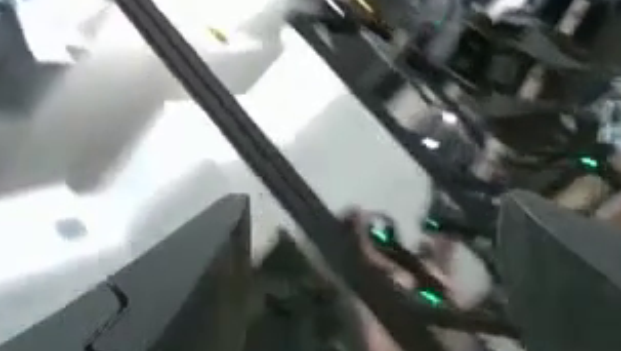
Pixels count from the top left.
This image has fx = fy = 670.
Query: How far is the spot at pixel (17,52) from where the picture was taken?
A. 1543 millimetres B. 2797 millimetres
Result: B.
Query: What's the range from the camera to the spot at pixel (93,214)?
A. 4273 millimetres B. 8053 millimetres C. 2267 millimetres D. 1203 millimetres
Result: A.
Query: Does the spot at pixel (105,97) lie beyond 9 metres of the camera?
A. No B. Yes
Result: A.
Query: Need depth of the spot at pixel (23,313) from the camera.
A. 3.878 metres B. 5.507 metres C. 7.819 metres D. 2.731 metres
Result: A.
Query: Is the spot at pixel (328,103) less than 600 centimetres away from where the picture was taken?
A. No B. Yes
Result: B.
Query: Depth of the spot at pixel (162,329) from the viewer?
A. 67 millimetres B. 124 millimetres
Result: A.
